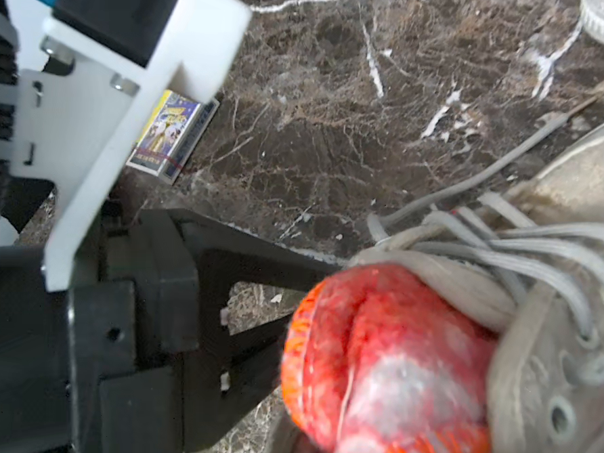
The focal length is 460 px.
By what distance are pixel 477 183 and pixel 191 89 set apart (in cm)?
18.9

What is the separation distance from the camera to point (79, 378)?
0.355 feet

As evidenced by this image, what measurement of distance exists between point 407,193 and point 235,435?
0.171 meters

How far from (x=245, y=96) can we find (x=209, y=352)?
317 mm

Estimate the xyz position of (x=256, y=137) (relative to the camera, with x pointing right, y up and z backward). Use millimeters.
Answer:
(-37, 73, -392)

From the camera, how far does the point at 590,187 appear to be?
0.535ft

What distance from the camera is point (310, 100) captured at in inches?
14.73

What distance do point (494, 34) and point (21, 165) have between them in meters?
0.290

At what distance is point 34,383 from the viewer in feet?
0.411

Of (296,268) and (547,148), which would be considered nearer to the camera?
(296,268)

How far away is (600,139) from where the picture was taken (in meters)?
0.171

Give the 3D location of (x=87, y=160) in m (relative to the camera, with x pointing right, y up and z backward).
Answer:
(-0.060, 0.018, -0.134)

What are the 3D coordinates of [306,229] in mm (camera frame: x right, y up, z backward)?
(5, -1, -320)

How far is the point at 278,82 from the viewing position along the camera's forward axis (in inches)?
16.04

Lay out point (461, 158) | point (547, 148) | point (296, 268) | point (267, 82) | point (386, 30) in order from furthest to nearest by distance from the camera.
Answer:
point (267, 82)
point (386, 30)
point (461, 158)
point (547, 148)
point (296, 268)

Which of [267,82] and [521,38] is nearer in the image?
[521,38]

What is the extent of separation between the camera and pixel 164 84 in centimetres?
12.7

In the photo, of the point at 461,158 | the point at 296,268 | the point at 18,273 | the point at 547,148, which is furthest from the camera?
the point at 461,158

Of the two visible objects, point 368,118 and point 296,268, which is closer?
point 296,268

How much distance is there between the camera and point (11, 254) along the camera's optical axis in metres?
0.142

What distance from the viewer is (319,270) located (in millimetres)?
172

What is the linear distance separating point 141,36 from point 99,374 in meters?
0.079

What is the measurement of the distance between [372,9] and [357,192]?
0.171 m
